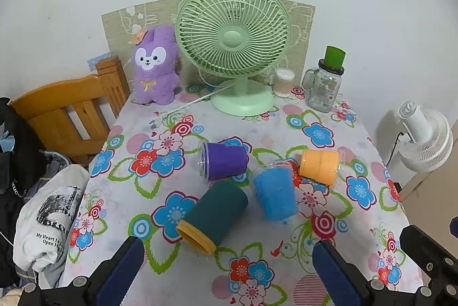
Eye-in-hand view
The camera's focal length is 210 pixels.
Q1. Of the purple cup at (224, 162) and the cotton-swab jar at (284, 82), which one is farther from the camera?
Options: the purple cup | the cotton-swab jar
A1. the cotton-swab jar

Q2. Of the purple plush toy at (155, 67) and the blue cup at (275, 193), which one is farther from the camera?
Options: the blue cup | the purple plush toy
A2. the purple plush toy

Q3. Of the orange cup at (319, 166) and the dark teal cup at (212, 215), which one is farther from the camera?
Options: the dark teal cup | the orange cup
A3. the orange cup

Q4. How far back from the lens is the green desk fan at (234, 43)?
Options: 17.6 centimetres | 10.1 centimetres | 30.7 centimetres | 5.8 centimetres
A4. 30.7 centimetres

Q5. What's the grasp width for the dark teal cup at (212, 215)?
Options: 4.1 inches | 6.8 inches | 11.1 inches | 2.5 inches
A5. 2.5 inches

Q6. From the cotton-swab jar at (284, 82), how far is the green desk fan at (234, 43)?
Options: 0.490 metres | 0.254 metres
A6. 0.254 metres

